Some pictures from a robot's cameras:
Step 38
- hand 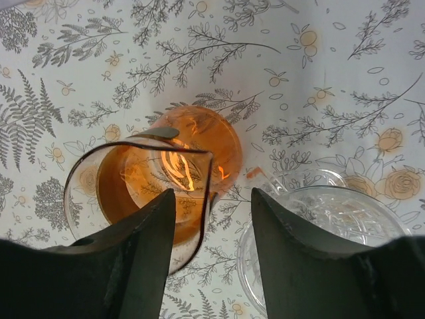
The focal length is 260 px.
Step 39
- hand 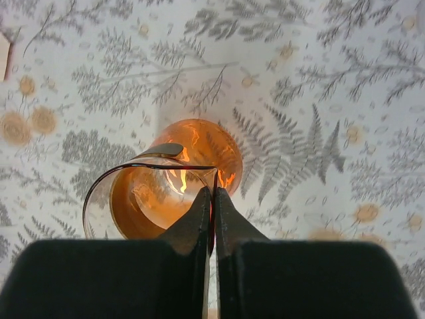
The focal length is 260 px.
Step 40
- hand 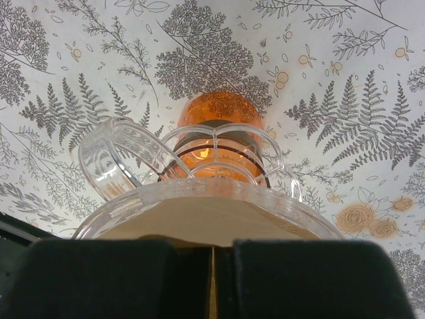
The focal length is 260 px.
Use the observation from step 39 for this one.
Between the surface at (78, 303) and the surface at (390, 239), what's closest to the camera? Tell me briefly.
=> It's the surface at (78, 303).
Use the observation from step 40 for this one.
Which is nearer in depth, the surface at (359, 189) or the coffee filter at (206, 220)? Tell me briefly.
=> The coffee filter at (206, 220).
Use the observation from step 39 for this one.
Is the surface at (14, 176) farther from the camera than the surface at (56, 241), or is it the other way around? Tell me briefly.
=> The surface at (14, 176) lies farther out.
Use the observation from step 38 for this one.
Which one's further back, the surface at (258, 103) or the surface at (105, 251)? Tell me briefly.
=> The surface at (258, 103) is the more distant one.
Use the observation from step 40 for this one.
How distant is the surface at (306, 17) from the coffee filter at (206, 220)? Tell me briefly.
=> Around 22.0 centimeters, point to point.
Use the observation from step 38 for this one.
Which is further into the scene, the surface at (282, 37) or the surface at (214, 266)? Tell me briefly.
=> The surface at (214, 266) is the farther one.
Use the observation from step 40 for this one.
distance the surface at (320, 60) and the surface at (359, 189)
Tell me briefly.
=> That's roughly 15.6 centimeters.
